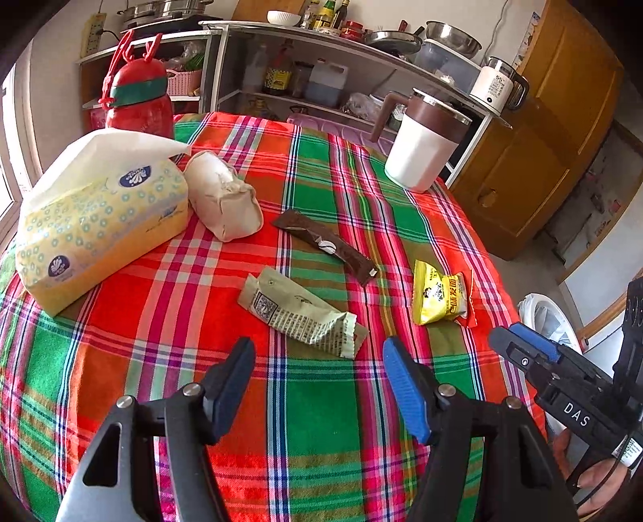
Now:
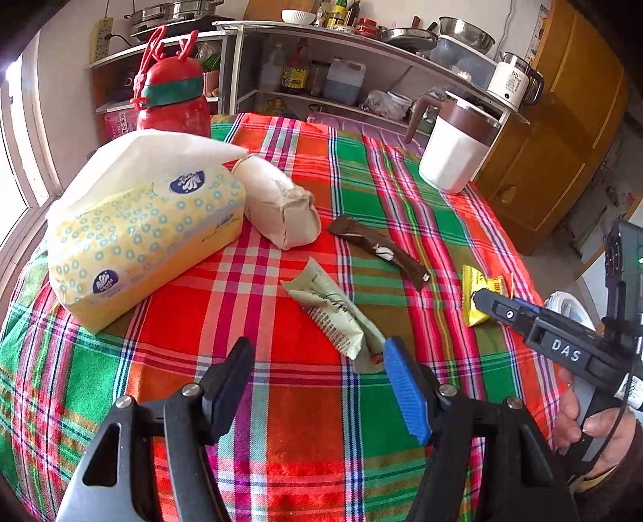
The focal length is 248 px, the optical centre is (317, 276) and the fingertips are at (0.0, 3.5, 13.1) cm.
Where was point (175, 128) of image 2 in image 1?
[137, 126]
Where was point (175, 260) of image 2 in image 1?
[120, 248]
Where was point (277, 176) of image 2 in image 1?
[220, 170]
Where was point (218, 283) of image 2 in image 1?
[160, 272]
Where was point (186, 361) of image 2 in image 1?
[124, 344]
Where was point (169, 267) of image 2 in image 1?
[116, 255]
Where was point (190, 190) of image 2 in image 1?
[135, 184]
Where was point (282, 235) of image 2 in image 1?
[221, 227]
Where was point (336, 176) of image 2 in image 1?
[292, 173]
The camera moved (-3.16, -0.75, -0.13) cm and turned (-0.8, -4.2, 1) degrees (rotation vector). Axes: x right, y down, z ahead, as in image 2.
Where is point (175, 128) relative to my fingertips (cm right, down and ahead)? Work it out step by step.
In image 1: (137, 126)
Lens distortion: too large to triangulate
Estimated depth ≈ 16.3 cm
Right of the camera ≈ -12.6 cm
Down from the camera ≈ -13.0 cm
Offset = (right, down, depth) − fingertips = (-12.6, -13.0, 16.3) − (0.0, 3.5, 13.1) = (-12.6, -16.5, 3.2) cm
Would the fingertips close on that exact spot? no
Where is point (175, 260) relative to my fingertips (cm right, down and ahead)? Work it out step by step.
In image 1: (120, 248)
Lens distortion: too large to triangulate
Estimated depth ≈ 13.2 cm
Right of the camera ≈ -8.6 cm
Down from the camera ≈ -1.0 cm
Offset = (right, down, depth) − fingertips = (-8.6, -1.0, 13.2) − (0.0, 3.5, 13.1) = (-8.6, -4.5, 0.1) cm
Would the fingertips close on that exact spot? no
